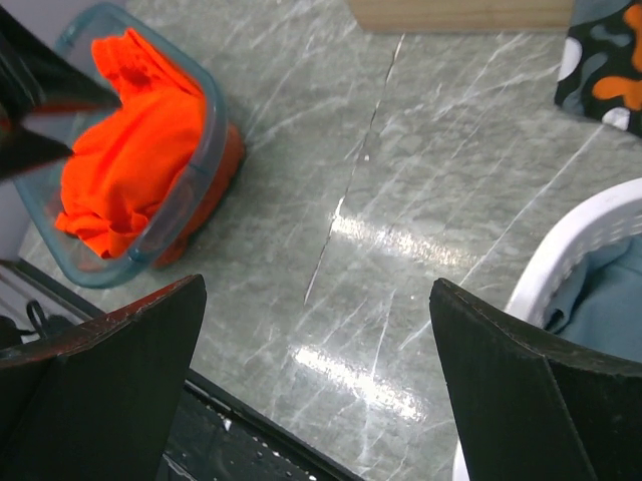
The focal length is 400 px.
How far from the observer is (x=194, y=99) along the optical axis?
0.413m

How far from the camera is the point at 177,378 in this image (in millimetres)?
125

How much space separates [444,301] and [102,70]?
47.9 cm

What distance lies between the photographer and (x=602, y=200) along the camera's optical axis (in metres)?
0.201

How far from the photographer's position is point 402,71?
375 millimetres

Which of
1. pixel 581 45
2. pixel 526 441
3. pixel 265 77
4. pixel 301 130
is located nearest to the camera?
pixel 526 441

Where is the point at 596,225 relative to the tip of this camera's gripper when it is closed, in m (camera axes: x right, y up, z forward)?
(0.147, 0.025, 0.057)

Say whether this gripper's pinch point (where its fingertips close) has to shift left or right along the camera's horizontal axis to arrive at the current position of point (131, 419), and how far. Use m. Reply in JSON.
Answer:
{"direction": "left", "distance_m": 0.044}

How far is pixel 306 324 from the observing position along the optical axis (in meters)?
0.357

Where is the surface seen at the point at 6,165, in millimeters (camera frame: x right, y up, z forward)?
(-253, 57, 306)

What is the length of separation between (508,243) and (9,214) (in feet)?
2.314

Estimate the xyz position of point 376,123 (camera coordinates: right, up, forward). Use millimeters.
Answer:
(46, 109, 374)

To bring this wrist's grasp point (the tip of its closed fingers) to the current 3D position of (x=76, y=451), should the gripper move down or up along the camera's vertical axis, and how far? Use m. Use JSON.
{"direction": "down", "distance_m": 0.024}

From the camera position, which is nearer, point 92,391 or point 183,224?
point 92,391

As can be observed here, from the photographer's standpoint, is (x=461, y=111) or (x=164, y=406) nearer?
(x=164, y=406)

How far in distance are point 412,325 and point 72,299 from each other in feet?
1.483

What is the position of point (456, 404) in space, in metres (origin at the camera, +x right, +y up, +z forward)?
(0.038, -0.050, 0.117)

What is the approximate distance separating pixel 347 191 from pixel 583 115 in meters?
0.196

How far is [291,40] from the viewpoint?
0.449m

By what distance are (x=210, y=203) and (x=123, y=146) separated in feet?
0.419

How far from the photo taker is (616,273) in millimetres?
228

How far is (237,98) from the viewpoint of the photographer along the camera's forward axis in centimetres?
46.5

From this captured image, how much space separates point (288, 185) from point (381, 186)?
0.329 feet

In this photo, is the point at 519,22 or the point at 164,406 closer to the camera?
the point at 164,406

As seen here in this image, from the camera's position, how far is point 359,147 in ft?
1.232

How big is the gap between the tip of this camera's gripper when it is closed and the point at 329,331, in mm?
206

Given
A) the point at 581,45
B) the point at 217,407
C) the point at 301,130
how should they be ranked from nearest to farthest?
the point at 581,45 < the point at 217,407 < the point at 301,130
